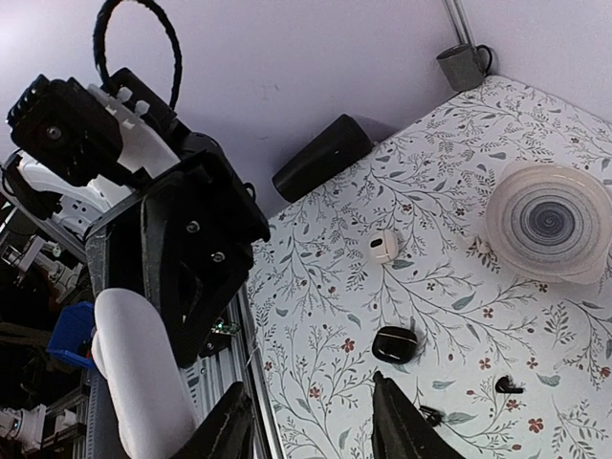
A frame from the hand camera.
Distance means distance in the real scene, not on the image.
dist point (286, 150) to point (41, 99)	61cm
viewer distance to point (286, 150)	69cm
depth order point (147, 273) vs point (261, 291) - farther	point (261, 291)
